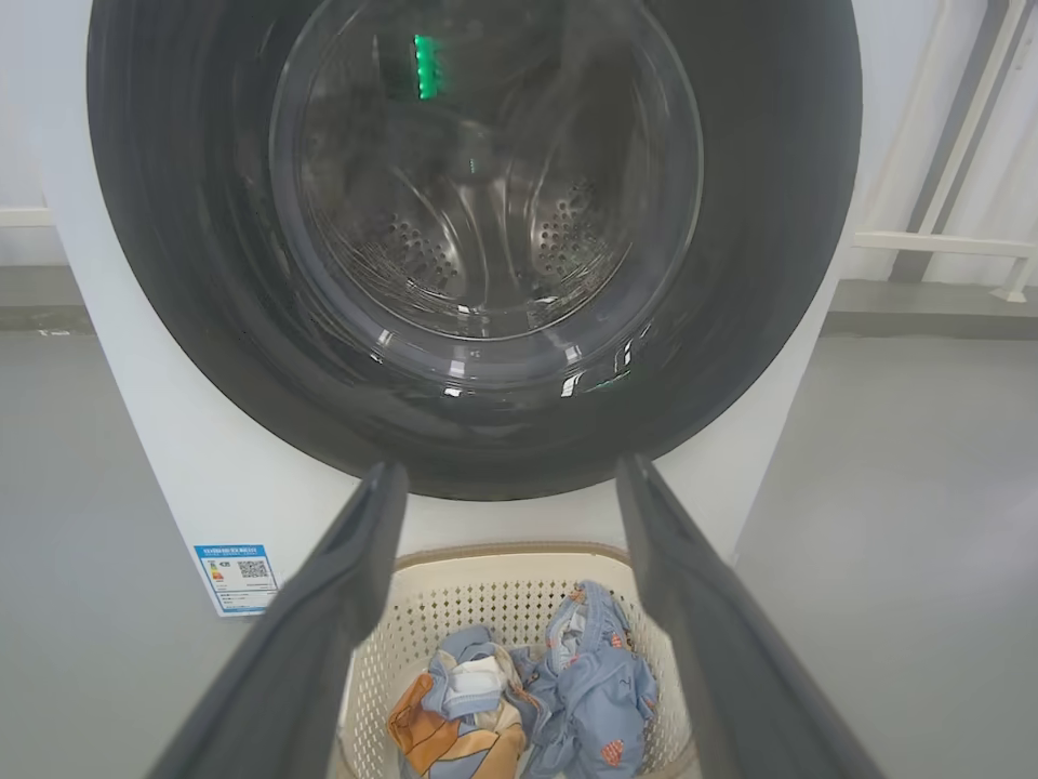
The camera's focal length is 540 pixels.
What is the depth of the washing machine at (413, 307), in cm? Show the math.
Actual size ≈ 57.9 cm
Edges: (89, 307), (826, 307)
Size in the image = 826 - 89 = 737 px
Depth = focal length · actual size / size in the image = 540 · 57.9 / 737 = 42.4 cm
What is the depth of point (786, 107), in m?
0.331
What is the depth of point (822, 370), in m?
1.129
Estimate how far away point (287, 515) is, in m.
0.506
